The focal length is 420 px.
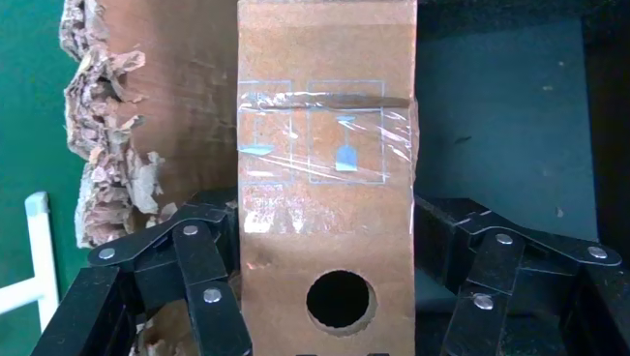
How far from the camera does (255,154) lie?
131 millimetres

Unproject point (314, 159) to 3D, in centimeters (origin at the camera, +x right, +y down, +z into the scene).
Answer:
(-0.1, -0.6, 13.1)

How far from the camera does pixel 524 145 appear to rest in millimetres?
291

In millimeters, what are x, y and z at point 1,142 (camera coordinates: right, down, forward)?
(-276, -31, 352)

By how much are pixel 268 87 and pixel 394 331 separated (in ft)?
0.278

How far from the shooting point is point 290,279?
0.132 m

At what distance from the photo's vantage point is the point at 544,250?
4.54 inches

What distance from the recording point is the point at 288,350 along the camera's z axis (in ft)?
0.433

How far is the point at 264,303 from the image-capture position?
132mm

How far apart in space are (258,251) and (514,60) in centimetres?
23.5

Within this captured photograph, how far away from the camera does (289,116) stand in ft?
0.427

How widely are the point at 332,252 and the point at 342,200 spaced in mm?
16

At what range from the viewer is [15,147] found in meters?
0.354

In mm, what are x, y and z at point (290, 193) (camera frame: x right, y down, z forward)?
(-8, 5, 131)

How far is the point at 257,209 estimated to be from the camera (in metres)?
0.132
